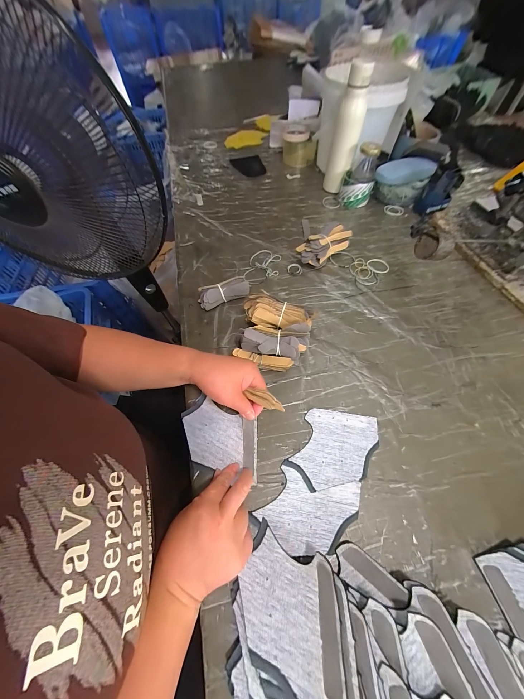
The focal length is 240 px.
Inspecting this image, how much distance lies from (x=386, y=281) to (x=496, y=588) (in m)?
0.476

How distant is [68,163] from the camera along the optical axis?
1.121 feet

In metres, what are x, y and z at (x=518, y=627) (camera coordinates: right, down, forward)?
(0.260, 0.282, 0.241)

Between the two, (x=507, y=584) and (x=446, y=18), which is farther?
(x=446, y=18)

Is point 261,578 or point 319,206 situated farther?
point 319,206

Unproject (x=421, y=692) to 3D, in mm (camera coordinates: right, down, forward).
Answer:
(136, 292, 202)

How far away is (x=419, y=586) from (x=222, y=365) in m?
0.314

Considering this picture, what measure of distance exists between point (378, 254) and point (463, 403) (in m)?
0.361

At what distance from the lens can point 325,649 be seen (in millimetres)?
214

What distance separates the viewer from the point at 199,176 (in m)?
0.722

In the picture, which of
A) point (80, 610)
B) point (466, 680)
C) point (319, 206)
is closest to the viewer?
point (80, 610)

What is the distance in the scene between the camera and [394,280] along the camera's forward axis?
507 millimetres

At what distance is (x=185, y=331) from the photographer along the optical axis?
17.48 inches

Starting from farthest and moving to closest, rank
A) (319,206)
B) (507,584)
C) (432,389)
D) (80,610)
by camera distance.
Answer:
(319,206) → (432,389) → (507,584) → (80,610)

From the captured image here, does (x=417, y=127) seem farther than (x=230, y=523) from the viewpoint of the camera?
Yes

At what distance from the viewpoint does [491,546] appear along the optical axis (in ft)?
0.912

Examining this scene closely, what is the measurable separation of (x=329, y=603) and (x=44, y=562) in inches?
9.56

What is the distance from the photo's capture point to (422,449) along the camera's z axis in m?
0.337

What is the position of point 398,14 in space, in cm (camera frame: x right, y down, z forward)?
(81.5, -200.6, 141.7)

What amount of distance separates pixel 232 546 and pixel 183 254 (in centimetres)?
54.6

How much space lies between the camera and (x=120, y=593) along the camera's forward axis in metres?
0.182

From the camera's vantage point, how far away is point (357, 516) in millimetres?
299

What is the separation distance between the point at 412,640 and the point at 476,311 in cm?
50.7
